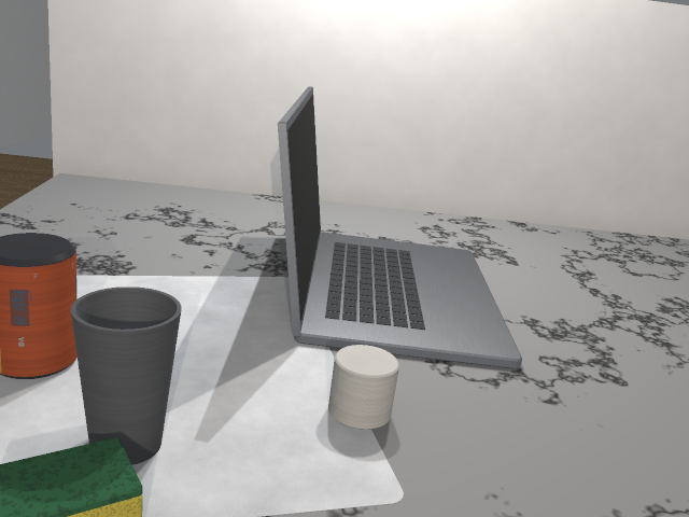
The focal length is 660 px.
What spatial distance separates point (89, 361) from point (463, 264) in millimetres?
614

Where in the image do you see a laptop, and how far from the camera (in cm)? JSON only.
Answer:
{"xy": [379, 277], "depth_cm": 85.8}

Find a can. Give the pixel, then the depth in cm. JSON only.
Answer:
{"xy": [37, 305], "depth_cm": 54.2}

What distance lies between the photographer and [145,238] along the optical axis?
92.8cm

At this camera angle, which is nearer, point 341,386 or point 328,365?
point 341,386

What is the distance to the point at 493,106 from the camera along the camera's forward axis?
1.184 m

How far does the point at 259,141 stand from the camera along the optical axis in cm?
119.0

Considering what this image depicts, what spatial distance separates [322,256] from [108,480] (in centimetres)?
53.6

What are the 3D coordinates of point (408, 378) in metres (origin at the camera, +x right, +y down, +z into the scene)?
(0.063, 0.117, 0.646)

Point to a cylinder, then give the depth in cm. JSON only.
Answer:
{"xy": [363, 387], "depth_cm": 54.0}

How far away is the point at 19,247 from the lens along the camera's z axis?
552 mm

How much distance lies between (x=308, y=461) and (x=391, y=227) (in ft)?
2.158

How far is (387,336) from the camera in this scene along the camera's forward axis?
70.0 centimetres

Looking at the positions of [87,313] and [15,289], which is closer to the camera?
[87,313]

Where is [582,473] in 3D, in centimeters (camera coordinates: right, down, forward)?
(19.3, 17.4, 53.5)

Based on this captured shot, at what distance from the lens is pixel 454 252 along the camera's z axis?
0.996 metres

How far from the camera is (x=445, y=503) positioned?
18.93 inches

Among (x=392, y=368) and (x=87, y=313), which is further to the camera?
(x=392, y=368)

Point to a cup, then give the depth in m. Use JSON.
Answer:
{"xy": [126, 364], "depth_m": 0.440}

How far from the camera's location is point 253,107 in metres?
1.169

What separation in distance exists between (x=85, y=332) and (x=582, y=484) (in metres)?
0.391
